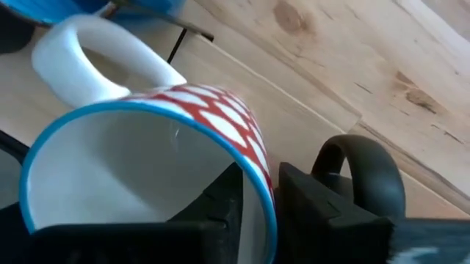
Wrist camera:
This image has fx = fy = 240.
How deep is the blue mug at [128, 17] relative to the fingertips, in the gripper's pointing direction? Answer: Around 12.3 cm forward.
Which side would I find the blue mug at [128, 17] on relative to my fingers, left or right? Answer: That's left.
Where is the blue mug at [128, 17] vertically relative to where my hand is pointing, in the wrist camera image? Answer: A correction of 7.6 cm up.
